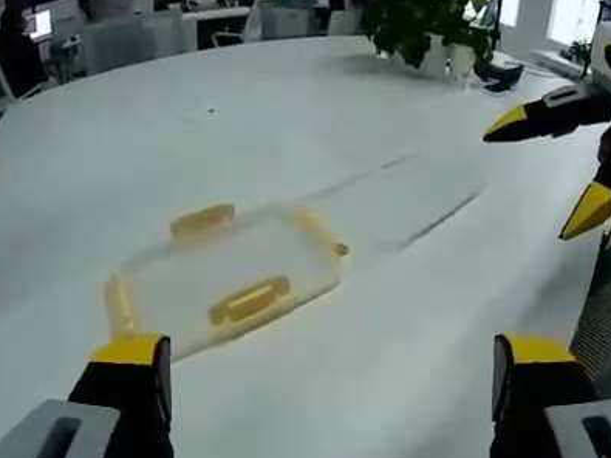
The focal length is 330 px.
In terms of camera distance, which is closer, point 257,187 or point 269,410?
point 269,410

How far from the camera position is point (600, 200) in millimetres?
169

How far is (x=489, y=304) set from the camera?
23.5 cm

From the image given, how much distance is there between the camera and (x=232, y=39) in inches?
108.18

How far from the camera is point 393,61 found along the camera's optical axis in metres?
0.849

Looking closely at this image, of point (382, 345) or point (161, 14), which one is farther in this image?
point (161, 14)

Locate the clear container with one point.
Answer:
[226, 276]

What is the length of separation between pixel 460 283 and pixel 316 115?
1.214 ft

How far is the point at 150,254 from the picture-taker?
10.91 inches

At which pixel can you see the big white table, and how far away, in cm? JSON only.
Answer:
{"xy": [248, 105], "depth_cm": 54.8}

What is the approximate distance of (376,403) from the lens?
0.603ft

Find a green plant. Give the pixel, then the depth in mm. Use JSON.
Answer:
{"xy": [427, 20], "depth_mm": 649}

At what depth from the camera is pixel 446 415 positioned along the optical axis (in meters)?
0.171

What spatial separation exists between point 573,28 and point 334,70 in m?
5.009

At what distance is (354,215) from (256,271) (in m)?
0.115

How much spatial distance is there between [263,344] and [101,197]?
27.2cm

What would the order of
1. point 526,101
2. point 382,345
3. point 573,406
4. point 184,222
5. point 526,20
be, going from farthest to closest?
point 526,20, point 526,101, point 184,222, point 382,345, point 573,406

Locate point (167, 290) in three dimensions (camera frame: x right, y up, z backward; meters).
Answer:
(-0.112, -0.052, -0.249)

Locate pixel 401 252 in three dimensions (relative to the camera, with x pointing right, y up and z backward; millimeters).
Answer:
(84, -22, -282)

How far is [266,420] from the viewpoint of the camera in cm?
17.6
